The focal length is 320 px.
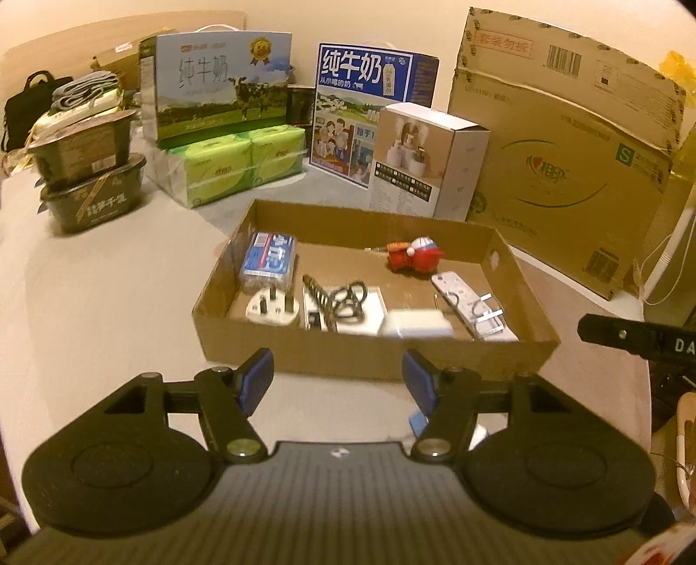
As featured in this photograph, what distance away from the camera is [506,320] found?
0.361 meters

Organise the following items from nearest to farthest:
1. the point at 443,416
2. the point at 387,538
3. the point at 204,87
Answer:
the point at 387,538 < the point at 443,416 < the point at 204,87

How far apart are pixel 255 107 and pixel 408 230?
1.248ft

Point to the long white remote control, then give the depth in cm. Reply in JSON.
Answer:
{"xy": [470, 304], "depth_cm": 35.7}

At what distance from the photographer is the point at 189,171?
1.476 ft

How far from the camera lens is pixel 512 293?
355 millimetres

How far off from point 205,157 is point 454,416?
0.509 m

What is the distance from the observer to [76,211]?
1.277 ft

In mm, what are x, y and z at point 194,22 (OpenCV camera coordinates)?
(-751, -1306, 1158)

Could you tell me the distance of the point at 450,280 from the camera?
0.397m

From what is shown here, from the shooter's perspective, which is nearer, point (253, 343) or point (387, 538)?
point (387, 538)

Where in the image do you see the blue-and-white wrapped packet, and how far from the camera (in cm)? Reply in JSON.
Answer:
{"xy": [270, 261], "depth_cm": 35.3}

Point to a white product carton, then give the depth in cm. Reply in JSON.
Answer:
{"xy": [429, 161], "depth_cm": 42.2}

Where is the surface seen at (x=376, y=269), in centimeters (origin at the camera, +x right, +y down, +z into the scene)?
(4.7, -0.8, 41.7)

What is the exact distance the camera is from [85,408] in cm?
20.8

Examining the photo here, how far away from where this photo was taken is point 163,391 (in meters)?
0.080

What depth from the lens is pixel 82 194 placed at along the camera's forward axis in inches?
14.97

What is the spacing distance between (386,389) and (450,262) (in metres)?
0.241

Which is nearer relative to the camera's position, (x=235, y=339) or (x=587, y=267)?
(x=235, y=339)

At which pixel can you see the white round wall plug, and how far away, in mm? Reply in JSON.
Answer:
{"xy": [273, 307], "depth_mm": 314}

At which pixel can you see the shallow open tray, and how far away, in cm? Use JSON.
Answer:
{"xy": [374, 357], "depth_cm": 25.8}

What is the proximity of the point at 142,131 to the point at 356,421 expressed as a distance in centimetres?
61.9

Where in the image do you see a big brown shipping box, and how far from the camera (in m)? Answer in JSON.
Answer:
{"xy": [566, 174], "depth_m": 0.399}
